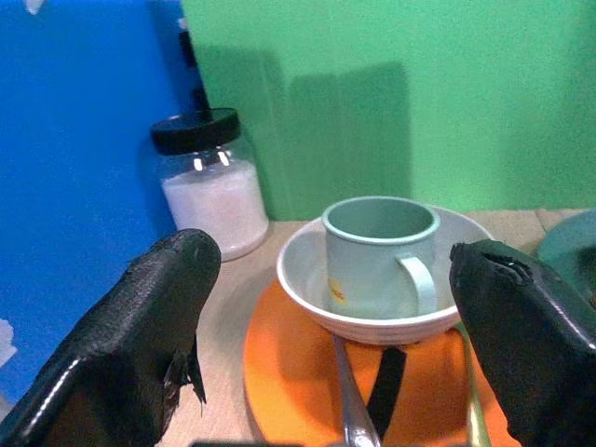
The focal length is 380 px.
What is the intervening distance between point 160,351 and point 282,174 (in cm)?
40.8

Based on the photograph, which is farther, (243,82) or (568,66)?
(243,82)

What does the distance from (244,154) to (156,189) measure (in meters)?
0.109

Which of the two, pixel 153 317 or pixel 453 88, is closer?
pixel 153 317

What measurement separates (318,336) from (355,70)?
270 millimetres

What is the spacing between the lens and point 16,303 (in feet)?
0.992

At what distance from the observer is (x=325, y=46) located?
1.273 ft

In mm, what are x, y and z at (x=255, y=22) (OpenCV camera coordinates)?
(-46, -211, 392)

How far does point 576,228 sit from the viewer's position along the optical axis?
0.332 metres

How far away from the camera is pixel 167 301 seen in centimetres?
7.2

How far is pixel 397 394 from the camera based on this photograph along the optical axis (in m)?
0.248

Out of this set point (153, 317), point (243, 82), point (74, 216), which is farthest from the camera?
point (243, 82)

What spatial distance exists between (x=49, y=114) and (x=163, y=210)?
0.153m

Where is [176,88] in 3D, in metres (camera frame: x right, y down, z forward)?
(-0.151, -0.167, 0.461)

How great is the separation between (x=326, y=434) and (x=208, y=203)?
0.257 metres

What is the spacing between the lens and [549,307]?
0.065 m

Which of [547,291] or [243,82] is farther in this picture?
[243,82]

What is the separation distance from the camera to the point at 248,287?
382mm

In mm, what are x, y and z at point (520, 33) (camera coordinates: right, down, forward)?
(204, -178, 348)

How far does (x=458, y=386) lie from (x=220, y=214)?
278mm

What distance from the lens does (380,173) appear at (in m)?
0.442

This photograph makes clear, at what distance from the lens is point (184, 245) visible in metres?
0.083

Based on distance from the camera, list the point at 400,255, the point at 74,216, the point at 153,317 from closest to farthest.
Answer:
the point at 153,317, the point at 400,255, the point at 74,216
